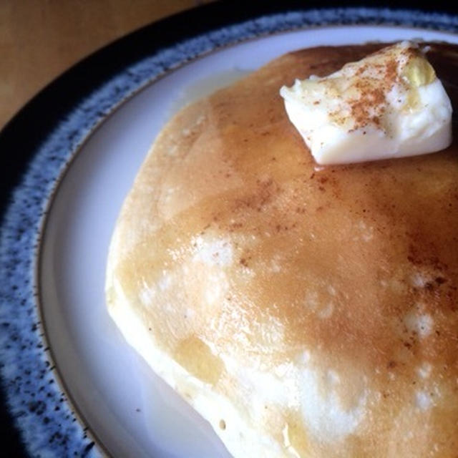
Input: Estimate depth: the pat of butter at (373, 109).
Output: roughly 23.6 cm
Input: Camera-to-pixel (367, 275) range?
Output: roughly 22.8 cm
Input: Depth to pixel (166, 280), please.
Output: roughly 24.7 cm
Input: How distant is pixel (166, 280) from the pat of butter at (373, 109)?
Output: roughly 6.0 cm
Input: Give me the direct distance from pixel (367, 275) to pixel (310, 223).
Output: roughly 1.8 cm
